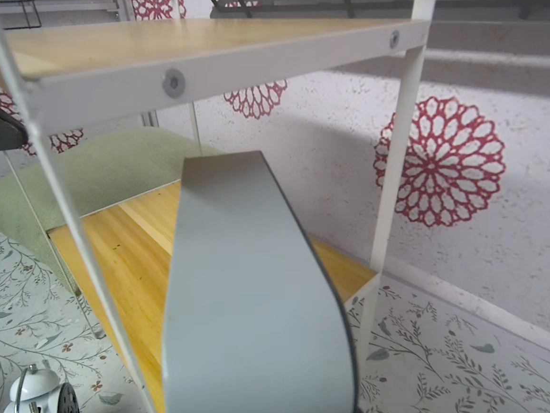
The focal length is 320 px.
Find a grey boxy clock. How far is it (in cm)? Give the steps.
Location: (247, 311)
Opposite edges: (163, 343), (350, 343)
Size in the image = 350 - 163 = 187 px
Real size ≈ 4.1 cm
Depth = focal length · real size / size in the image = 320 · 4.1 / 187 = 7.0 cm
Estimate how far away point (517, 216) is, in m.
0.397
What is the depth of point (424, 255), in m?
0.506
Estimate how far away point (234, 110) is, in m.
0.668
